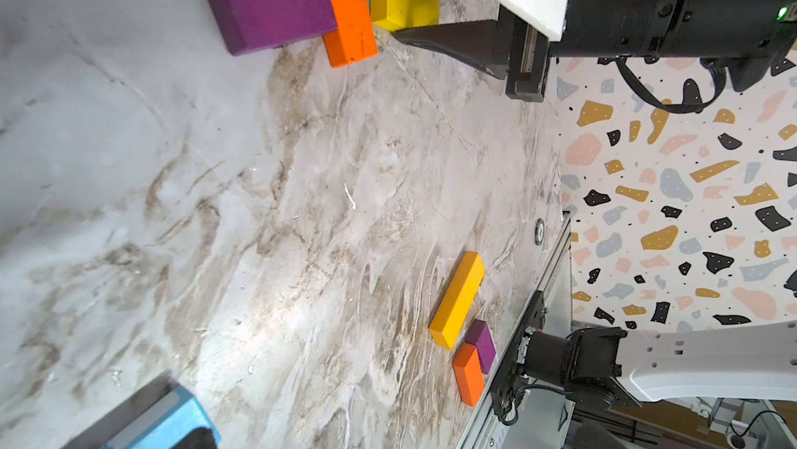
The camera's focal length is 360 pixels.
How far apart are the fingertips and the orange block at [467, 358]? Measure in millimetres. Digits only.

291

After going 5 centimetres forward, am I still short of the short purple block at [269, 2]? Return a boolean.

true

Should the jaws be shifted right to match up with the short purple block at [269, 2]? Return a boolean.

false

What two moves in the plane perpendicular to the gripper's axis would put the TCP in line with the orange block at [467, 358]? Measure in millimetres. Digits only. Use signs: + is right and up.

(75, -181)

